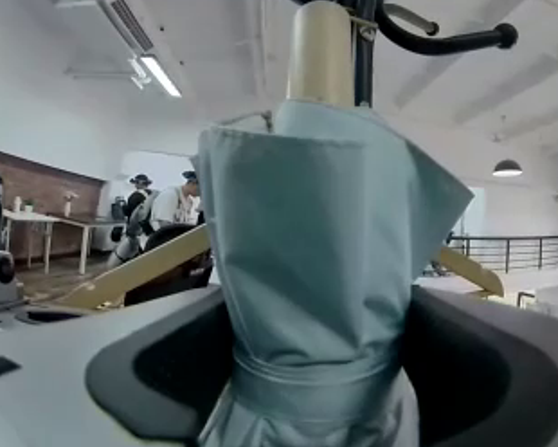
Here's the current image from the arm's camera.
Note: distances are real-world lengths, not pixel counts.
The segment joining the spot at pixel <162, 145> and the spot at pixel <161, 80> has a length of 1.53 meters.
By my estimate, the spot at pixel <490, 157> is 4.27 meters from the camera.
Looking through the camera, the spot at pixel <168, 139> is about 4.66 meters away.
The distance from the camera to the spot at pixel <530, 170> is 4.25 meters.
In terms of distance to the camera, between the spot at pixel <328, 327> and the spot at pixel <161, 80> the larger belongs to the spot at pixel <161, 80>.
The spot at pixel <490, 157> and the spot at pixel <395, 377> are 5.98 meters apart.
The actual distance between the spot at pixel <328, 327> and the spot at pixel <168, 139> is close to 5.23 meters.
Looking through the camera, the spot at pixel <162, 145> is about 4.64 meters away.
